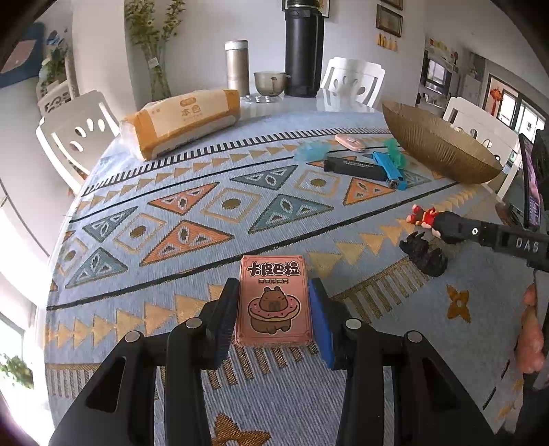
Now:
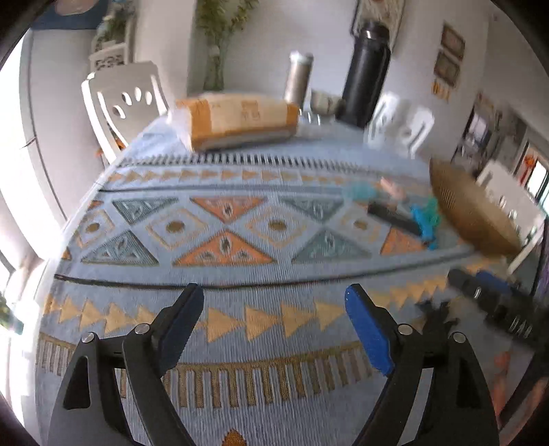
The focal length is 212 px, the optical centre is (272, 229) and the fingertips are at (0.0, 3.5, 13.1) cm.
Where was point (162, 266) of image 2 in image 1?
[131, 269]
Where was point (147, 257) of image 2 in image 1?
[118, 265]
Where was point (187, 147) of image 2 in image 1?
[140, 158]
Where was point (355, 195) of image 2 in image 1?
[309, 157]
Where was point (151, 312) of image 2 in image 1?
[128, 313]
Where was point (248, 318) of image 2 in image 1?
[213, 295]
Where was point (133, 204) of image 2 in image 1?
[100, 224]
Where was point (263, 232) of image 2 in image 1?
[217, 213]
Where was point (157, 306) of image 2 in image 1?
[132, 306]
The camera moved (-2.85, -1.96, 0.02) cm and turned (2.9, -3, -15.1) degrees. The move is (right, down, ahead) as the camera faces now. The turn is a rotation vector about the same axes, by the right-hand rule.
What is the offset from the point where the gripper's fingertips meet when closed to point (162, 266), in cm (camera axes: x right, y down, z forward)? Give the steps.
Match in image 1: (131, 269)
Lens distortion: too large to triangulate
Depth by eye ≈ 15.2 cm
Right of the camera ≈ -8.8 cm
Down from the camera ≈ 3.0 cm
From the fingertips = (right, down, depth) - fingertips = (-8.8, 3.0, 15.2) - (0.0, 3.5, 13.1) = (-8.8, -0.5, 2.1) cm
Between the fingers? no
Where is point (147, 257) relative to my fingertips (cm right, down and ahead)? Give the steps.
Match in image 1: (118, 265)
Lens distortion: too large to triangulate
Depth by eye ≈ 15.5 cm
Right of the camera ≈ -10.5 cm
Down from the camera ≈ 2.4 cm
From the fingertips = (right, down, depth) - fingertips = (-10.5, 2.4, 15.5) - (0.0, 3.5, 13.1) = (-10.5, -1.1, 2.4) cm
Between the fingers? no
